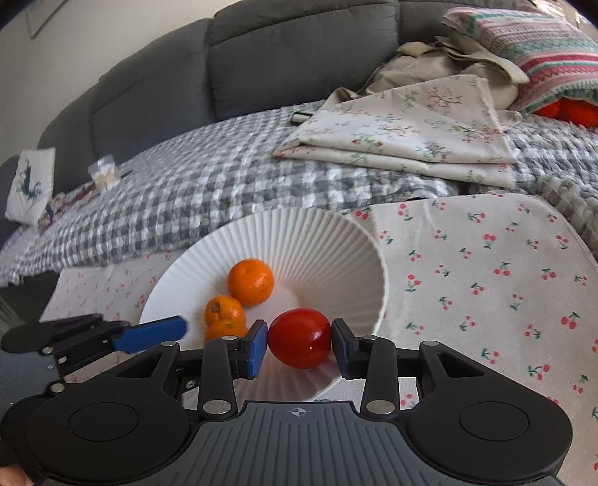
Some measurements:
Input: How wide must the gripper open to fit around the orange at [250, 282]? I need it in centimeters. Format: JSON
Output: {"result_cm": 4}
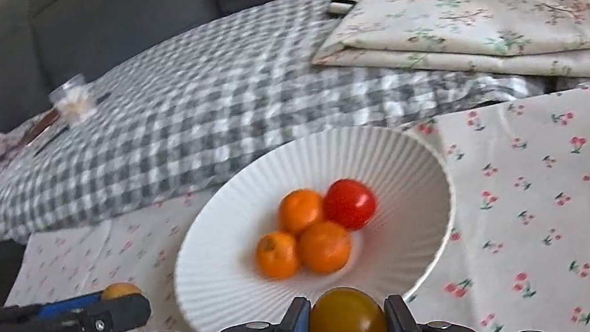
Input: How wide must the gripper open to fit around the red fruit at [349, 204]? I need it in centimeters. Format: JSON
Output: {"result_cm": 4}
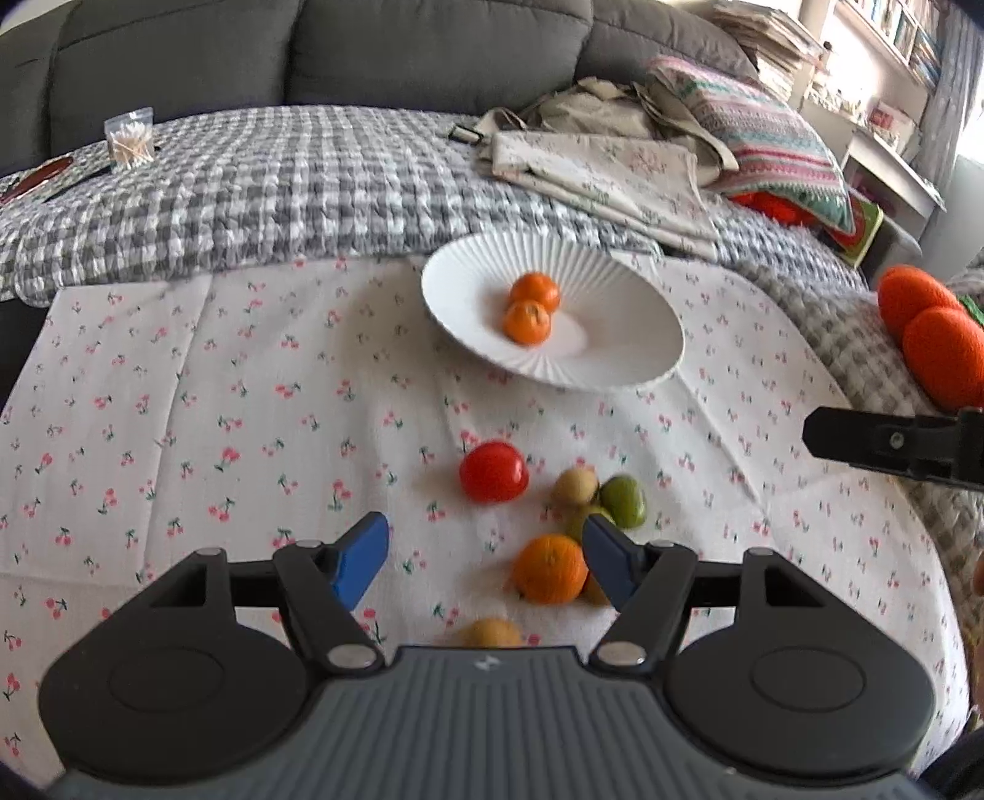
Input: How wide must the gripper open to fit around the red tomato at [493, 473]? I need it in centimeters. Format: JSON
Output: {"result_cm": 4}
